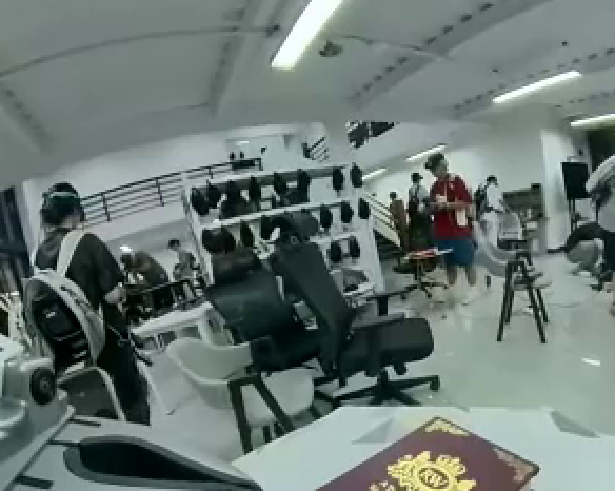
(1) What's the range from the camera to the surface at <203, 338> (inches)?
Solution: About 81.8 inches.
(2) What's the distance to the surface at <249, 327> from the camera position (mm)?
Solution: About 1975 millimetres.
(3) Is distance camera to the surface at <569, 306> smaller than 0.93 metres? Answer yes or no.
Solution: No.
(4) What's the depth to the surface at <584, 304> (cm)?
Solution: About 224.0 centimetres.
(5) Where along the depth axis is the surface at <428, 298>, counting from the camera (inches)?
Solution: About 146.3 inches.
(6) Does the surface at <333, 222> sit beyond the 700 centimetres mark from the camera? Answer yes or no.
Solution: No.
